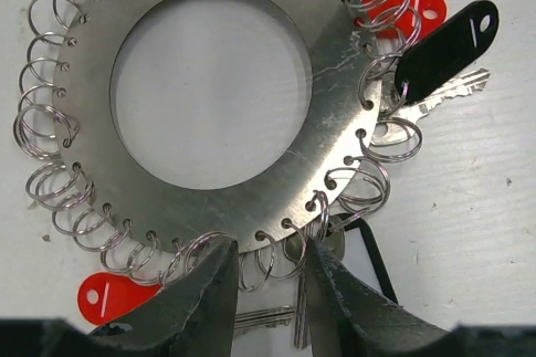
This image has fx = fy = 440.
[request] Would lifting the red-tagged key located at (426, 1) straight up in the picture leave it on the left side of the image?
[reply] no
[request] After a quarter turn clockwise of the image, which of the red-tagged key located at (426, 1) or the red tag located at (109, 296) lies closer to the left edge?
[reply] the red tag
[request] If the aim is to nudge the red tag located at (109, 296) so it ends up nearer the black tag located at (433, 60), should the gripper contact the red tag located at (109, 296) on its right or left side from the camera's perspective?
[reply] left
[request] In a Ken Burns effect going from the red tag located at (109, 296) to the black tag located at (433, 60), does the view drift left or right?
[reply] right
[request] A curtain is lowered over the photo from its top edge. Which of the red tag located at (109, 296) or the black tag located at (433, 60) gets covered first?
[reply] the black tag
[request] Which side edge of the image is the red-tagged key located at (426, 1) not close to, left or right?
[reply] left
